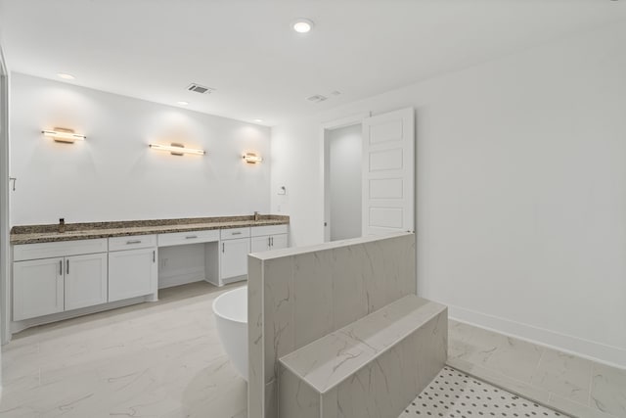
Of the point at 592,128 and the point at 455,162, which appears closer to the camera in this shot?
the point at 592,128

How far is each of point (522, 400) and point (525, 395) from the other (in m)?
0.05

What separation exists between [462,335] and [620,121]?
6.94 feet

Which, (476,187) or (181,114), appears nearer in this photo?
(476,187)

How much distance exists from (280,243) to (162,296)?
1874 mm

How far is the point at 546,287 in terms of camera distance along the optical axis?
249cm

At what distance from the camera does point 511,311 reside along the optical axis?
2.68 m

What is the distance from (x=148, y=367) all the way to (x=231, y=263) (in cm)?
205

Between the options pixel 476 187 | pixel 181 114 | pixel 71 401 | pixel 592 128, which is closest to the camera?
pixel 71 401

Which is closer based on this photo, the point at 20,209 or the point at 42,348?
the point at 42,348

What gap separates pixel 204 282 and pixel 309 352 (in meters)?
3.40

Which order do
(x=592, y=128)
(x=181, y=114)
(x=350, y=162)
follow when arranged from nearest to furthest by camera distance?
(x=592, y=128)
(x=181, y=114)
(x=350, y=162)

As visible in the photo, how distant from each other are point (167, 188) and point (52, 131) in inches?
53.7

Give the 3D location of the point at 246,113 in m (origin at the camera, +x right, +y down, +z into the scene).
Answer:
(-1.02, -1.48, 4.45)

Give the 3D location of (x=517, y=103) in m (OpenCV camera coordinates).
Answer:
(1.85, -0.95, 2.61)

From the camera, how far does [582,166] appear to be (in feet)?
7.61

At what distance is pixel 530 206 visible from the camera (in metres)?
2.56

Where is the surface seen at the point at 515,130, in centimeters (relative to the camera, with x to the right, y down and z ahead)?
(185, -71, 262)

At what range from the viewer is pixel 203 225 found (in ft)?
13.4

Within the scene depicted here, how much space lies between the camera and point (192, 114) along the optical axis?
434 centimetres

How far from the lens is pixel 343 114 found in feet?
13.4

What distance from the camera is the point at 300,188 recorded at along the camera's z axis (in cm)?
479

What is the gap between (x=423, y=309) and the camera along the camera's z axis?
2043 millimetres
